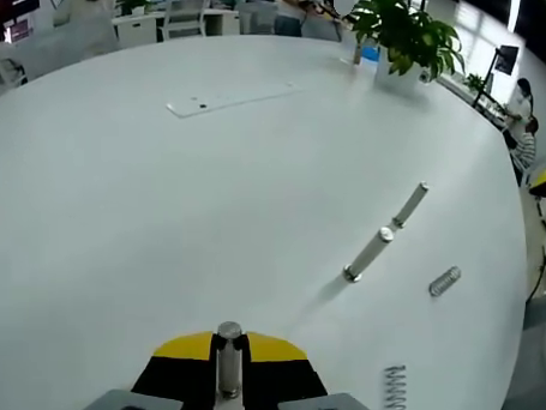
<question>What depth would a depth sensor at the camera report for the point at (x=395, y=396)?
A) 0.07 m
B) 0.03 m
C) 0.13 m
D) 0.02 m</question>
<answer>C</answer>
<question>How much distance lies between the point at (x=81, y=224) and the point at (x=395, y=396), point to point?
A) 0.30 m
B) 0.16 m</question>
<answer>A</answer>
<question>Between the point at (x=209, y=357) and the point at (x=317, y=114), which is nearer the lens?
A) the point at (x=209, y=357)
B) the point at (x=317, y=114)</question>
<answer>A</answer>
